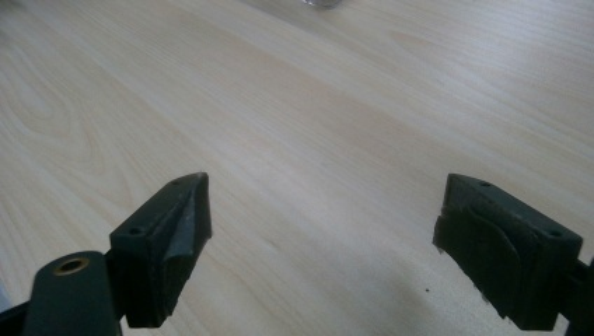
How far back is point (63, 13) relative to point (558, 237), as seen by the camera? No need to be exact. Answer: Looks like 20 cm.
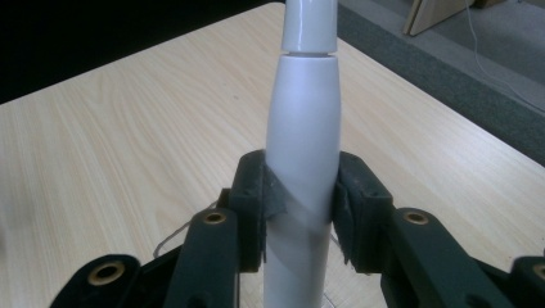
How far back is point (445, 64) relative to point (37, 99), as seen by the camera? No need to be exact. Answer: Looks like 101 cm.
